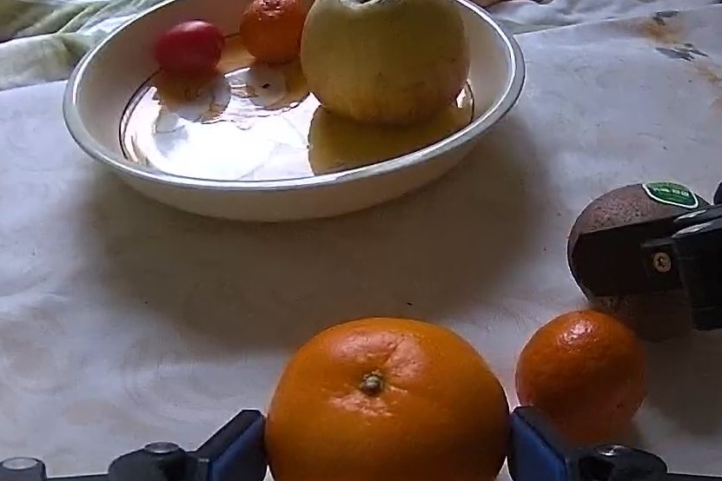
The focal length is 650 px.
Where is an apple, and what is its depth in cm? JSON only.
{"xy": [385, 56], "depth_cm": 23.7}
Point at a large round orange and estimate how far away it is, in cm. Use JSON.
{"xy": [385, 416], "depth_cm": 12.5}
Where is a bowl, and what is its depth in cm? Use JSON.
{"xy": [187, 141], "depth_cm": 26.3}
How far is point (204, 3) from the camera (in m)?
0.314
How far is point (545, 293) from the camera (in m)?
0.213
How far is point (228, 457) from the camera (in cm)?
11.4
